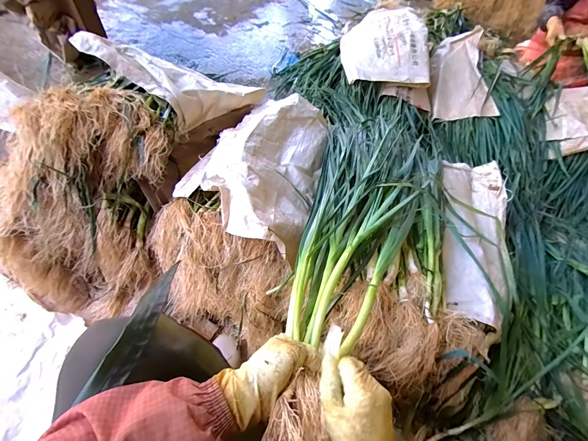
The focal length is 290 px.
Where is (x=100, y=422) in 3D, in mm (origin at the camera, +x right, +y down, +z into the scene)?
(-179, 187, 268)

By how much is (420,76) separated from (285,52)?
2.536 feet

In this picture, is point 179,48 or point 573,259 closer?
point 573,259

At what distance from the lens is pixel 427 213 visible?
61.2 cm

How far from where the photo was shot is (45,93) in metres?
0.57

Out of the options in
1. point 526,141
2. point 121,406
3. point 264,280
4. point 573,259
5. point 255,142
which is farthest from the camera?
point 526,141

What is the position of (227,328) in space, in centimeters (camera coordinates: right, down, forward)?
(-17.6, 28.6, 76.7)

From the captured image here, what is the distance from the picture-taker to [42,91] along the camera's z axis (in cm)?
56.8

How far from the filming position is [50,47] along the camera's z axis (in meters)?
1.31

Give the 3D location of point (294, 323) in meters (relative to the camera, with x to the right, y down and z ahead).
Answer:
(0.000, 0.136, 0.383)

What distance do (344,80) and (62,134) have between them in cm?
93.6

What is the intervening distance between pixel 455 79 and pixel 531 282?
0.84 m

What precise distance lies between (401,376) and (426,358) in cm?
5.2

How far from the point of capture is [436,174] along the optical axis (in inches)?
28.85

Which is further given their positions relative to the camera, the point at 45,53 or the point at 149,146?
the point at 45,53

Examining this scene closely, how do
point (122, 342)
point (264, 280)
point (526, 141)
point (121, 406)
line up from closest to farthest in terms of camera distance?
point (121, 406) → point (122, 342) → point (264, 280) → point (526, 141)

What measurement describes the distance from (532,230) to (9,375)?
142.5 centimetres

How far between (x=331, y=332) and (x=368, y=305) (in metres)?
0.09

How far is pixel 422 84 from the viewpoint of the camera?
110.7cm

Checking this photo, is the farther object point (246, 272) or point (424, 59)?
point (424, 59)

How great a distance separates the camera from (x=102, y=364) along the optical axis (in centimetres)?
30.7

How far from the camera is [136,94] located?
0.66m

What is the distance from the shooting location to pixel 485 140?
1074mm
